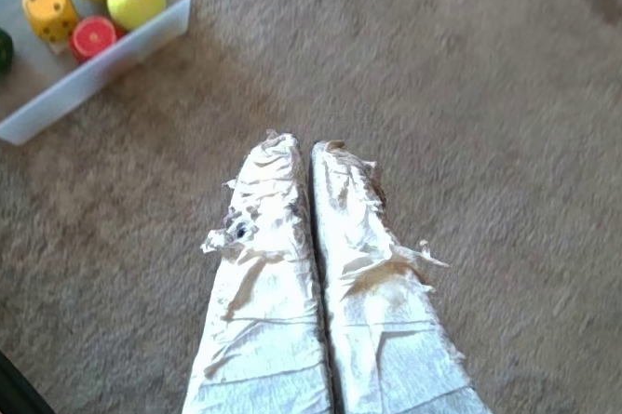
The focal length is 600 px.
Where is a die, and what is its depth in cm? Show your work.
Position in the image: (49, 11)
Opposite edges: (29, 22), (72, 4)
Size in the image = √((72 − 29)² + (22 − 4)²) = 47 px
Actual size ≈ 5.2 cm
Depth = focal length × actual size / size in the image = 600 × 5.2 / 47 = 66.4 cm
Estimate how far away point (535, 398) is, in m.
0.631
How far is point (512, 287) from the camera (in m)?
0.655
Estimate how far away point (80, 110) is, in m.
0.695
